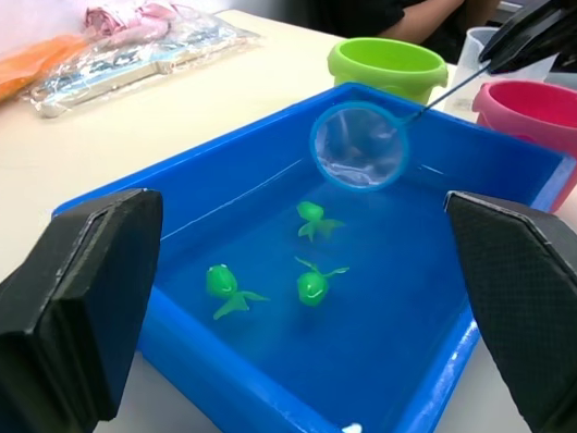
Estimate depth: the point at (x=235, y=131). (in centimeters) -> About 27.5 cm from the camera.
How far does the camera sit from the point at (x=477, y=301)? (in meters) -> Somewhere near 0.086 m.
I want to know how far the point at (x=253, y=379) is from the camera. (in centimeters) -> Looks like 13.2 cm.
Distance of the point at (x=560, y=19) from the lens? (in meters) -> That's 0.278 m.
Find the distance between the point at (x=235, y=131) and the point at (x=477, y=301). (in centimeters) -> It's about 21.5 cm.
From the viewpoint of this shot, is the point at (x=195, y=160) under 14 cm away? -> no
